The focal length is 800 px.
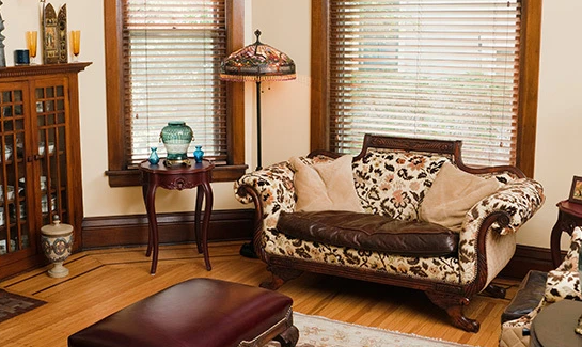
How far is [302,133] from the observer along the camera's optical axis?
601 cm

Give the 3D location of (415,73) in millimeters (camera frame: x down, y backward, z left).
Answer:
(-697, -5573, -867)

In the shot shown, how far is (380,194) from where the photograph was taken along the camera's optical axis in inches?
206

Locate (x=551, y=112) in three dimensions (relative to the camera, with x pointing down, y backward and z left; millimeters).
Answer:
(-386, -5091, -1650)

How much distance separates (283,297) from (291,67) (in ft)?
7.84

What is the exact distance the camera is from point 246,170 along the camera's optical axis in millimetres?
6170

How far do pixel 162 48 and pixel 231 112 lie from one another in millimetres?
695

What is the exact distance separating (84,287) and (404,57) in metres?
2.66

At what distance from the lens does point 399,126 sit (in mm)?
5691

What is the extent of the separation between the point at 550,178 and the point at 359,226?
1340mm

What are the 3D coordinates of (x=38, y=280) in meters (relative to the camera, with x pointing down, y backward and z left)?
(0.70, -5.27, 1.66)

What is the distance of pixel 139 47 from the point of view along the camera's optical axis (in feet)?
19.4

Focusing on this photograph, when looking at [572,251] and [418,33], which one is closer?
[572,251]

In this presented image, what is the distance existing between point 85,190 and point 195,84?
1132 mm

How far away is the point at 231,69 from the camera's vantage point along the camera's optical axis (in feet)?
18.2

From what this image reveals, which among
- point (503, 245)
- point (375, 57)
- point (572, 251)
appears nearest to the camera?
point (572, 251)

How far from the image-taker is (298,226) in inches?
191

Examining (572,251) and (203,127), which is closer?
(572,251)

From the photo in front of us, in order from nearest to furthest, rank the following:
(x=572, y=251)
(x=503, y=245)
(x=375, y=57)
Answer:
1. (x=572, y=251)
2. (x=503, y=245)
3. (x=375, y=57)

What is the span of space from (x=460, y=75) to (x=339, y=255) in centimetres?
158

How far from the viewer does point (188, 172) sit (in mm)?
5371

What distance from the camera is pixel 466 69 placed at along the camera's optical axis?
17.7 feet

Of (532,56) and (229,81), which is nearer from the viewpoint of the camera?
(532,56)
